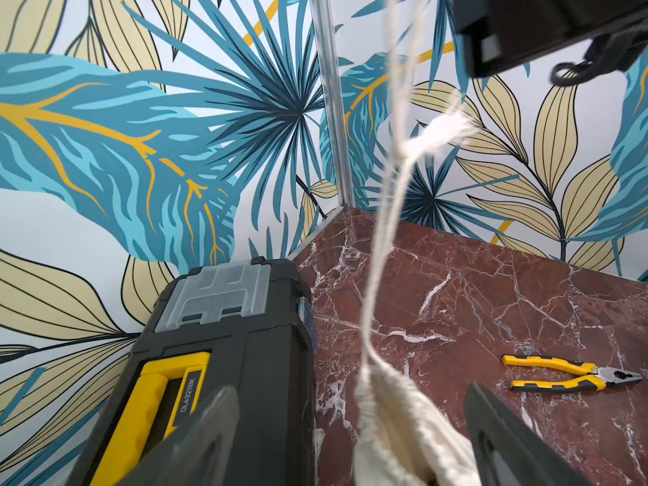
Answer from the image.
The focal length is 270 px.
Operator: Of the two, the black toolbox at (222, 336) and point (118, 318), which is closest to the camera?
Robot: black toolbox at (222, 336)
